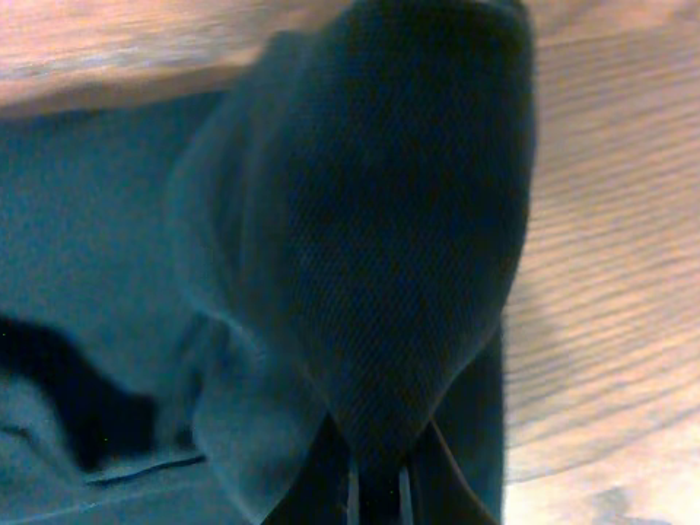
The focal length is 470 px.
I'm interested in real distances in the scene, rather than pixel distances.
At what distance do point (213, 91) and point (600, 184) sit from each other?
5.52 inches

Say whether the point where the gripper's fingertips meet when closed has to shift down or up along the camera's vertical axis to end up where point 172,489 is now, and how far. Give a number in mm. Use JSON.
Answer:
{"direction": "down", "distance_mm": 47}

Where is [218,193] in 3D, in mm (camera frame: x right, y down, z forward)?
(-41, -21, 149)

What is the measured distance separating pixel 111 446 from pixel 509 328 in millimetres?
146

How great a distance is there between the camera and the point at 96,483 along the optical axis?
162mm

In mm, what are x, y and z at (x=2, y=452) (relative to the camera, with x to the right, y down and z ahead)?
(-108, 59, 153)

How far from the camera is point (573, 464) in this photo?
0.623 feet

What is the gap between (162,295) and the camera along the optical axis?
0.161 m

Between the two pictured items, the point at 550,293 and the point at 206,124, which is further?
the point at 550,293

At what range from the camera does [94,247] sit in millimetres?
157

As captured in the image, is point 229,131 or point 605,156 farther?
point 605,156

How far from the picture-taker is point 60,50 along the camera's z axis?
0.150 metres

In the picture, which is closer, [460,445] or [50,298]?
[50,298]

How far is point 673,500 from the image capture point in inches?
7.75

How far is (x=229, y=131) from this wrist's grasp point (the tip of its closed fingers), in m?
0.101

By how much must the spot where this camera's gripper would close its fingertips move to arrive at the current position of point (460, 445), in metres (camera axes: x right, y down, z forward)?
(0.038, 0.037, 0.087)

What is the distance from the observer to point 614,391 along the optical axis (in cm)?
18.5

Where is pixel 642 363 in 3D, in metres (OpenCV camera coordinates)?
(0.119, 0.041, 0.184)

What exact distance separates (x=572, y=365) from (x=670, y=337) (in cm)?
4.3

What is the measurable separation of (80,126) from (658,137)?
0.199 m

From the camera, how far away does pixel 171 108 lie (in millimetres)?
153

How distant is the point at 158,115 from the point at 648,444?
0.226 m

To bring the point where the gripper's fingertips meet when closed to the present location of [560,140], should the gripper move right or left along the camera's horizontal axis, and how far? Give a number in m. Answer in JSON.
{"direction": "right", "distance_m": 0.071}

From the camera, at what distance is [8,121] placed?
5.95 inches

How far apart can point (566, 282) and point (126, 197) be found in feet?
0.519
